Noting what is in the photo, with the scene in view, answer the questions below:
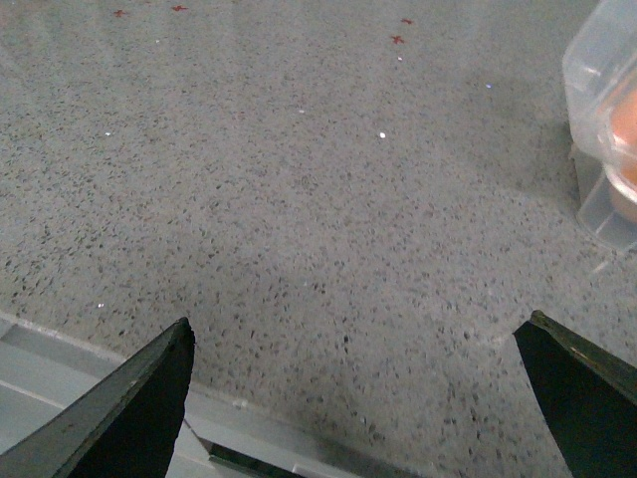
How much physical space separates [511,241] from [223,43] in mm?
275

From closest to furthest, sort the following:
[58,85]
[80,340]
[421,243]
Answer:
[80,340] < [421,243] < [58,85]

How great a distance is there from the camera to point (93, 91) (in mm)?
273

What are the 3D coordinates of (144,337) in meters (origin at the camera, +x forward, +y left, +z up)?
(0.157, 0.069, -0.037)

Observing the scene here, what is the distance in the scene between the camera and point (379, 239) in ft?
0.642

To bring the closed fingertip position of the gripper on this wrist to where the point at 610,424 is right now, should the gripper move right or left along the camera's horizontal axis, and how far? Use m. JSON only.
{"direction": "right", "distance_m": 0.044}

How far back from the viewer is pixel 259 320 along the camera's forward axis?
0.539 ft

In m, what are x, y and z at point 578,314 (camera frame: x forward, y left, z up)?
(0.173, -0.115, -0.030)

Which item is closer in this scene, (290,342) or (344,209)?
(290,342)

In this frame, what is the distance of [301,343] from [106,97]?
0.738ft

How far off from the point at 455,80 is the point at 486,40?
0.093 m

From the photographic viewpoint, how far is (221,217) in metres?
0.200

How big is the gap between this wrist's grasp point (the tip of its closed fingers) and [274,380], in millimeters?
61

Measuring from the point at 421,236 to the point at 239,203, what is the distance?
0.311ft

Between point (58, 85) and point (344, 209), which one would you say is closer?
point (344, 209)

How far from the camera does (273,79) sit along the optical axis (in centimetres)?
29.4

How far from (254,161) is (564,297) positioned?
0.173 metres

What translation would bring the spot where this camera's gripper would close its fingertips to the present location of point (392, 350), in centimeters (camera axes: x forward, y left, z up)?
(5.7, -2.1, -2.0)

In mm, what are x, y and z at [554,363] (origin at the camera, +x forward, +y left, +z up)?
(84, -51, -25)

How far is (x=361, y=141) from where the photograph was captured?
24.8 centimetres

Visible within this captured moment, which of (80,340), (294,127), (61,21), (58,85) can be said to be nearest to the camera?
(80,340)

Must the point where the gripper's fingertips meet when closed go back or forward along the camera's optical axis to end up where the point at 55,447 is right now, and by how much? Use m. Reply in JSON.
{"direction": "back", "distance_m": 0.043}

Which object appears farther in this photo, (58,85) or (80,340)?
(58,85)

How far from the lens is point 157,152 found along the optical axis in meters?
0.232

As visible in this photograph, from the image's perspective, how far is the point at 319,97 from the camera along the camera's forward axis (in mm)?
281

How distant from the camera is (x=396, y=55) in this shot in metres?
0.332

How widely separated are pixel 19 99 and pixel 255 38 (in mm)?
183
